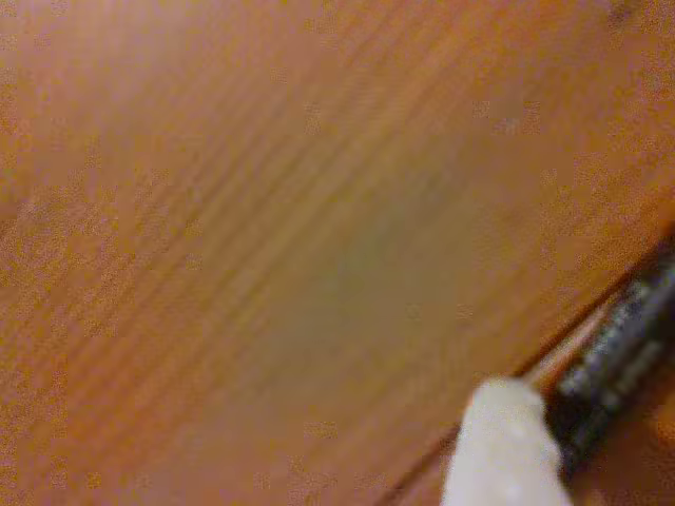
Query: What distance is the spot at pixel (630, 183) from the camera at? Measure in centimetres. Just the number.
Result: 5.9
